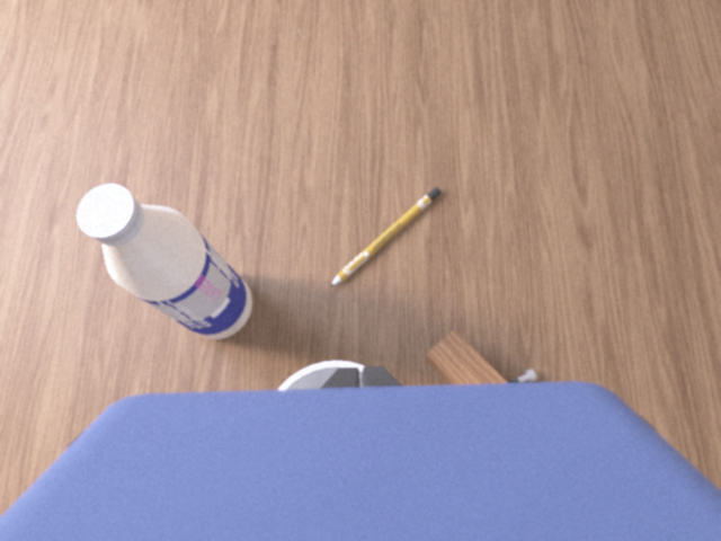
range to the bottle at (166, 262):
33.7 centimetres.
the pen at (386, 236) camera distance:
46.9 centimetres.
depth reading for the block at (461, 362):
41.0 centimetres.
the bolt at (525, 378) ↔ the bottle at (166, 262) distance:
25.8 centimetres.
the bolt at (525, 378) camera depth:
42.1 centimetres.
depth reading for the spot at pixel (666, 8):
52.2 centimetres.
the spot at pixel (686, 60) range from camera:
50.2 centimetres.
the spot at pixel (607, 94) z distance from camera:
49.9 centimetres.
